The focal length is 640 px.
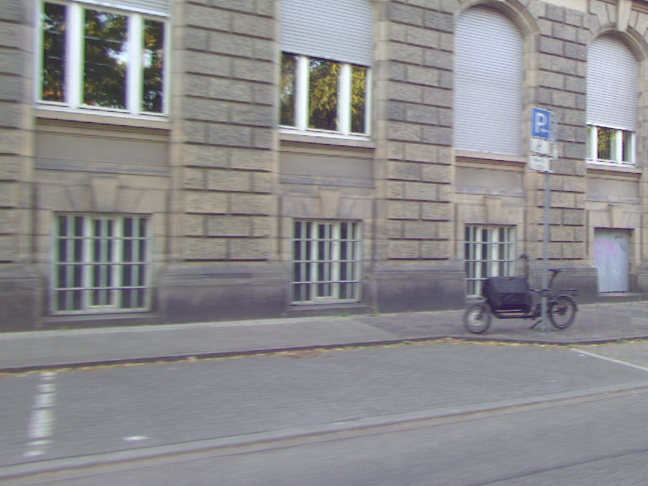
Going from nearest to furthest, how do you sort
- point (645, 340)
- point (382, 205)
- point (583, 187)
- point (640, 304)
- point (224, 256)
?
point (645, 340) → point (224, 256) → point (382, 205) → point (640, 304) → point (583, 187)

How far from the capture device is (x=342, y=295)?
11535 mm

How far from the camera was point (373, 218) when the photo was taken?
1144 centimetres

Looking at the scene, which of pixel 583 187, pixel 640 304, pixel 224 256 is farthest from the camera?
pixel 583 187

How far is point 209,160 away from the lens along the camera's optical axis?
1019 cm

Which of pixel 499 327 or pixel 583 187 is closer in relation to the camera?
pixel 499 327

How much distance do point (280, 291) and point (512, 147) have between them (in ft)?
19.2

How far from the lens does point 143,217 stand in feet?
33.4

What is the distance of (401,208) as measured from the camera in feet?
37.7

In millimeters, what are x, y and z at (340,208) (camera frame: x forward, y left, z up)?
(11209, -314, 587)

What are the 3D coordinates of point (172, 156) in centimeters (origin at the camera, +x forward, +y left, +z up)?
(1014, 226, 128)

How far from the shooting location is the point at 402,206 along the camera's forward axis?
37.8ft

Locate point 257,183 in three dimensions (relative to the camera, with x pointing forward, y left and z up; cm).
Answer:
(1050, 103, 93)

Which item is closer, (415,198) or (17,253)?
(17,253)

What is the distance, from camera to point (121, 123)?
32.5 feet

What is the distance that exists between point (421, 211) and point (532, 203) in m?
2.72

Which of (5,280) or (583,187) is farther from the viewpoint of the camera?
(583,187)

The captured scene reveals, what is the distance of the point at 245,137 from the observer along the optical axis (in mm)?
10393

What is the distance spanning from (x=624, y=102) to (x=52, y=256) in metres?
12.2

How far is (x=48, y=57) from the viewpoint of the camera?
51.8 ft

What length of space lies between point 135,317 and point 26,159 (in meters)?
2.55

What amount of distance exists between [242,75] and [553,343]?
6.22 metres

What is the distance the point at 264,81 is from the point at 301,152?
129 centimetres
